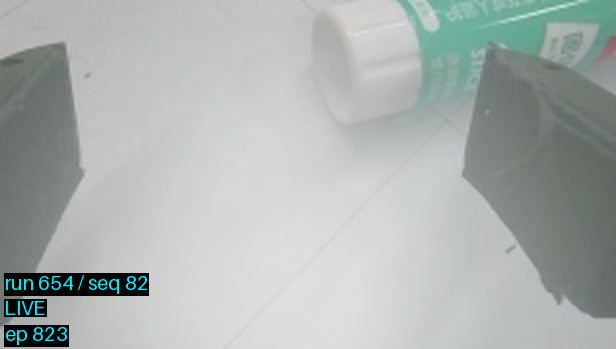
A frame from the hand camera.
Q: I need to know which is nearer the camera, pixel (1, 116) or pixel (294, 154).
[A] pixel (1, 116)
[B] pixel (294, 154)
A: [A]
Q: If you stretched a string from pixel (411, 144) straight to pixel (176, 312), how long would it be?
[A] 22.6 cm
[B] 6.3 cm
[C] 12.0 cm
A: [B]
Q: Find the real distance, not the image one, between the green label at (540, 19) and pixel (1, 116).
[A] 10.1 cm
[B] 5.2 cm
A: [A]
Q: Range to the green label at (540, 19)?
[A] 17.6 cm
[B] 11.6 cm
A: [B]
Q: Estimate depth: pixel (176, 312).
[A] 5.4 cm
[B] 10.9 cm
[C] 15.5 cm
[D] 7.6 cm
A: [B]
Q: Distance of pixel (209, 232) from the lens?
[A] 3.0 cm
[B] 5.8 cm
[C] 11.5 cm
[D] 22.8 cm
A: [C]
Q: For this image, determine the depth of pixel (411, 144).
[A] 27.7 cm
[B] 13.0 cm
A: [B]
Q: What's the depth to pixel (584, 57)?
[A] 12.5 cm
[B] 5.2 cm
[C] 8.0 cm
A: [A]
